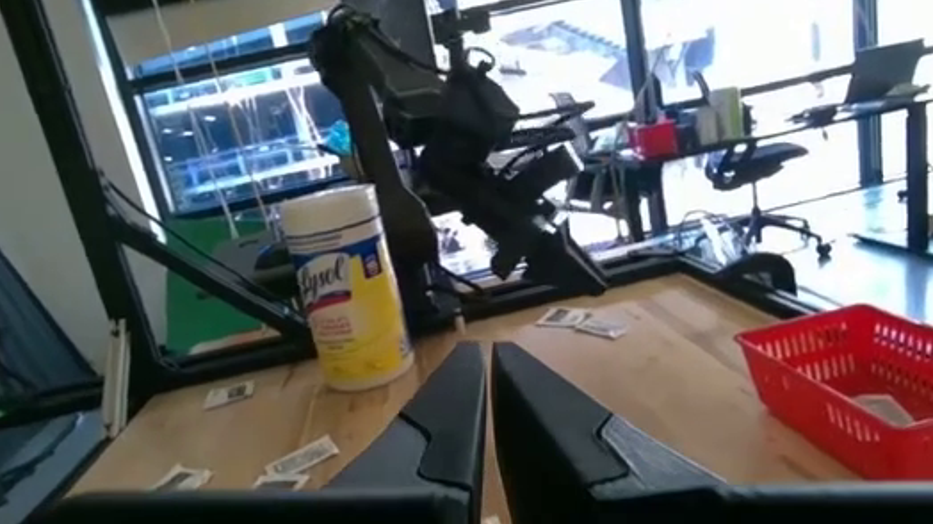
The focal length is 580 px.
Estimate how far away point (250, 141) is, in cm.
330.3
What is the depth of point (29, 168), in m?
2.790
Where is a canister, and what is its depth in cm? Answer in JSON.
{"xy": [342, 286], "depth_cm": 59.1}
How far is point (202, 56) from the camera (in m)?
3.160
